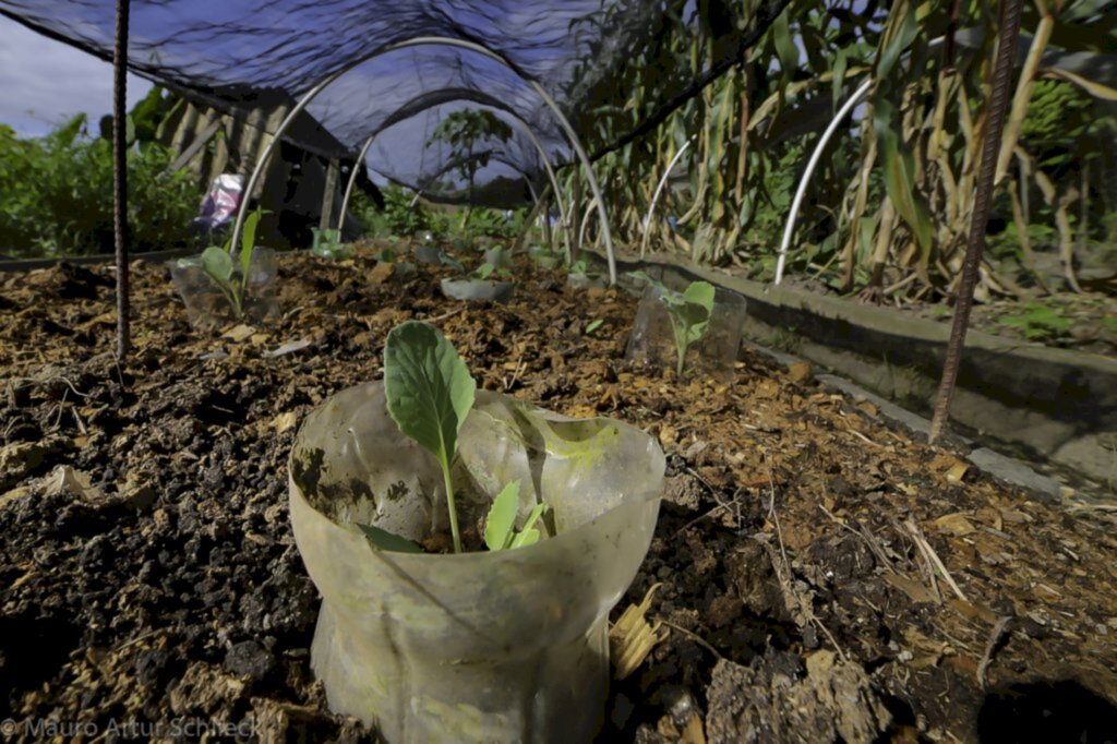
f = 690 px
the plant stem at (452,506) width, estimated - 3 mm
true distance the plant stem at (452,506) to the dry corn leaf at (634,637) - 78 mm
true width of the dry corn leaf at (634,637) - 16 mm
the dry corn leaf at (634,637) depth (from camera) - 236 mm
